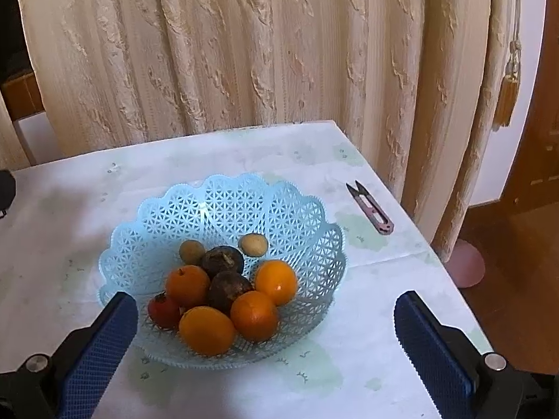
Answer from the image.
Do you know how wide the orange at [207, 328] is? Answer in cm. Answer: 4.1 centimeters
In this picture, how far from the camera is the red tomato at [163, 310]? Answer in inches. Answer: 9.6 inches
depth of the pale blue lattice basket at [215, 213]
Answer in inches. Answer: 13.6 inches
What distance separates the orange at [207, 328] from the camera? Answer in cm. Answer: 21.4 centimeters
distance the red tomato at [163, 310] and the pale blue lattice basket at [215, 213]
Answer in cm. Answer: 13.2 centimeters
